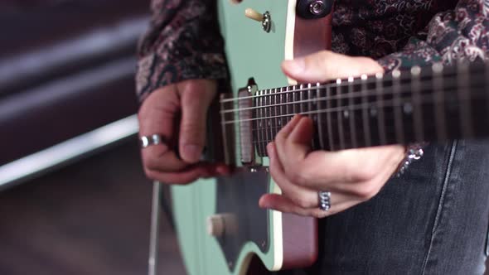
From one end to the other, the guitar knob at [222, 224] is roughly 2.5 cm.
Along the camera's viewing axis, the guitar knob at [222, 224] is 66.9 cm out.
